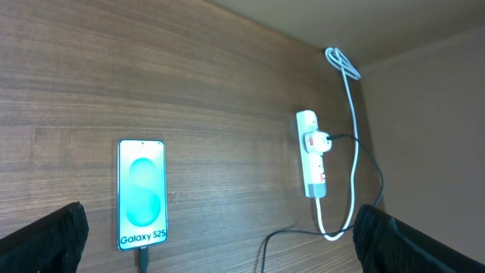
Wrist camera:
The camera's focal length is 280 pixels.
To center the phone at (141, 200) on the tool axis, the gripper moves 115 millimetres to the left and 195 millimetres down.
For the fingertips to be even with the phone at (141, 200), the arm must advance 223 millimetres.
